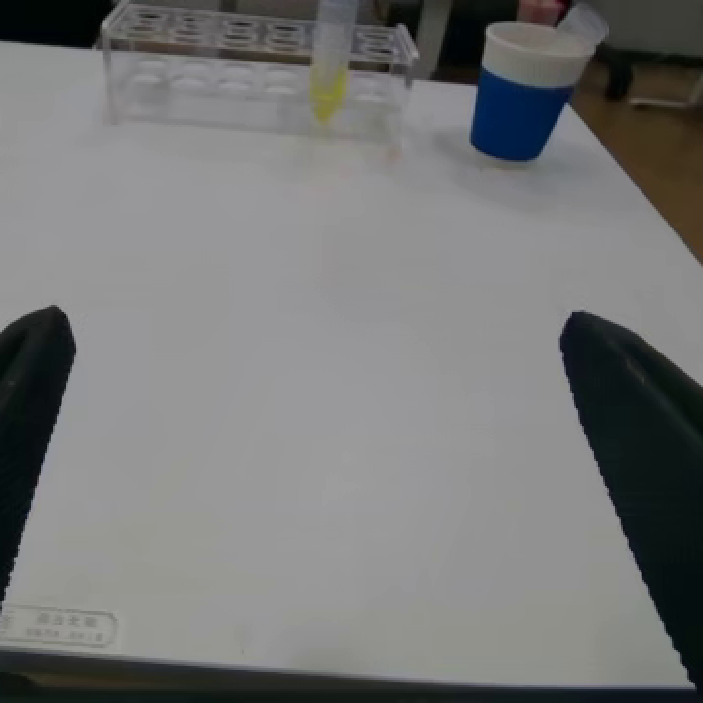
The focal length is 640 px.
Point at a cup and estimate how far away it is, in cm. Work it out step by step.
Location: (537, 57)
Endpoints: (480, 85), (566, 100)
Size in the image = √((566 - 480)² + (100 - 85)²) = 87 px
True size ≈ 6.3 cm
Distance from the camera = focal length × true size / size in the image = 640 × 6.3 / 87 = 46.3 cm
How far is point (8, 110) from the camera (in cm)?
52.5
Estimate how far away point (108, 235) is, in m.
0.40
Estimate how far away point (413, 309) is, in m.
0.36
